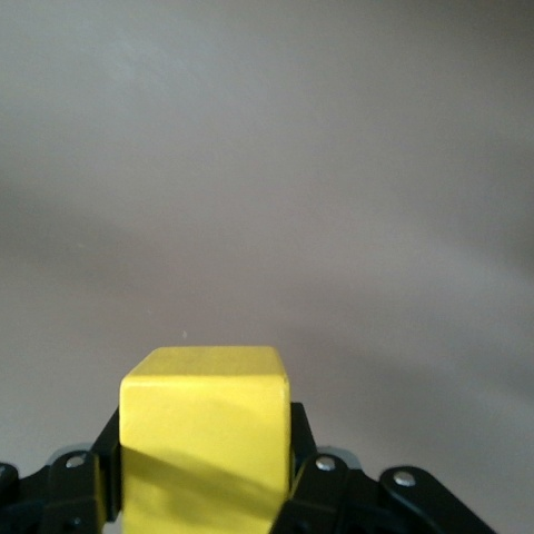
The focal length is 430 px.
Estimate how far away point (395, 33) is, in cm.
33.9
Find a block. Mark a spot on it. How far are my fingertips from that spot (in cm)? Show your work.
Where the fingertips would meet: pixel (214, 425), depth ~ 16.4 cm
Block: pixel (204, 411), depth ~ 12.7 cm
Forward = object depth - fingertip depth = 12.7 - 16.4 = -3.7 cm
Right of the fingertips ~ -0.1 cm
Down from the fingertips ~ -1.8 cm
Total distance = sqrt(forward**2 + right**2 + down**2) = sqrt((-3.7)**2 + (-0.1)**2 + (-1.8)**2) = 4.1 cm
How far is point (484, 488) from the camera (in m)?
0.409
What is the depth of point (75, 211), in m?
0.402
